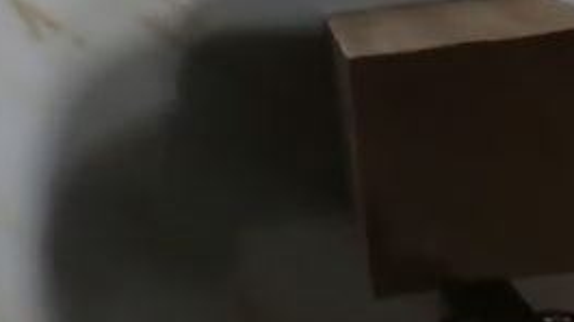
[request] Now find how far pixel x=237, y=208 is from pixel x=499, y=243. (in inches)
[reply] Approx. 3.4 in.
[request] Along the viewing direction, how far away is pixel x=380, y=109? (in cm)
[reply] Approx. 21.4 cm.
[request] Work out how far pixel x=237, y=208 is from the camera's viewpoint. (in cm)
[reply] Approx. 28.2 cm.
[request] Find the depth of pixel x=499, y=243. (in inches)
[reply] Approx. 8.8 in.
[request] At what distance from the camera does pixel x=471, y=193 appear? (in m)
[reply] Approx. 0.220 m.
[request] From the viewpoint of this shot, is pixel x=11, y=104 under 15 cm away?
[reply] No.
